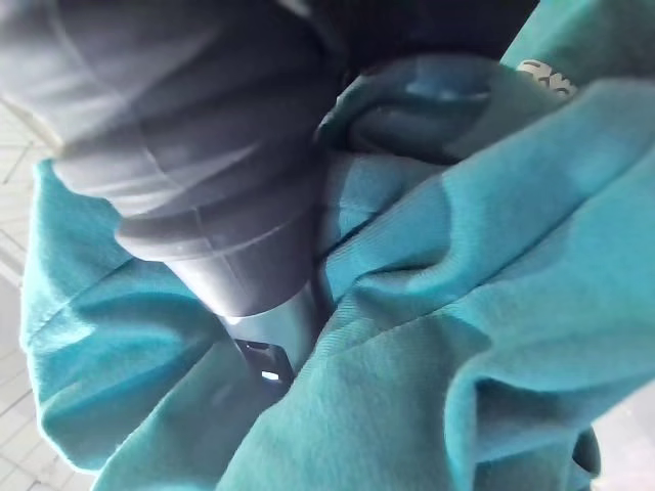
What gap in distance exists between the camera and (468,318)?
0.060 meters

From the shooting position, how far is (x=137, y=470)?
0.078m

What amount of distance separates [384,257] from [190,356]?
0.067m

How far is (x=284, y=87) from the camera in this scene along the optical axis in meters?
0.054

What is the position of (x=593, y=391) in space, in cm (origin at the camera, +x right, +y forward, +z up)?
(5.0, 5.6, -2.5)

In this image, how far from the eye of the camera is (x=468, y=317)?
0.197 ft

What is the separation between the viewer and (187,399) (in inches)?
3.28

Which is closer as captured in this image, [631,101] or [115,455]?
[631,101]

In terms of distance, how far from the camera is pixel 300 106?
58 millimetres

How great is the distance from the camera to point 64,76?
38mm

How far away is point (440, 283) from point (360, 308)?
17 mm

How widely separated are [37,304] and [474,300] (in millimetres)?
108

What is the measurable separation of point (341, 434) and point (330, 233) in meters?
0.041

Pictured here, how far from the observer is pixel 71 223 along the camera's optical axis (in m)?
0.064

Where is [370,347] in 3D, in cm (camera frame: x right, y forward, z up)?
(1.1, 6.3, -1.8)

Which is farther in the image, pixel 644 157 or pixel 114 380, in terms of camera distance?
pixel 114 380

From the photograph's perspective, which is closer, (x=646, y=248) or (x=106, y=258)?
(x=646, y=248)

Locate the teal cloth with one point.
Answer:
(451, 337)
